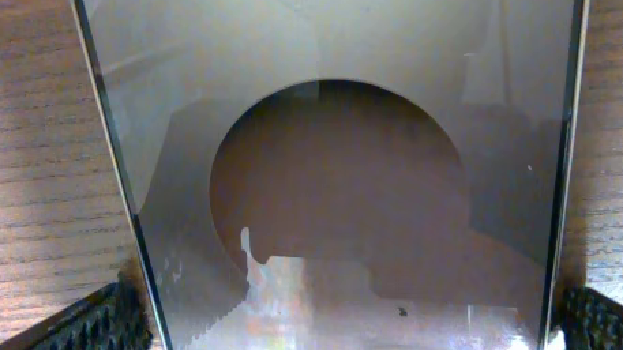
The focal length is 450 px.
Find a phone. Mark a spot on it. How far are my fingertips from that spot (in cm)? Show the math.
Where the fingertips would meet: pixel (357, 311), depth ≈ 9.5 cm
Phone: pixel (334, 46), depth ≈ 6.8 cm
Forward = object depth - fingertip depth = 6.8 - 9.5 = -2.7 cm
Right of the fingertips ≈ -0.3 cm
Down from the fingertips ≈ -5.0 cm
Distance = √(forward² + right² + down²) = √((-2.7)² + (-0.3)² + (-5.0)²) = 5.7 cm
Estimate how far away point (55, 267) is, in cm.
9.4
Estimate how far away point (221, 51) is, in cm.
6.9
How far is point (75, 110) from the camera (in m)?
0.08
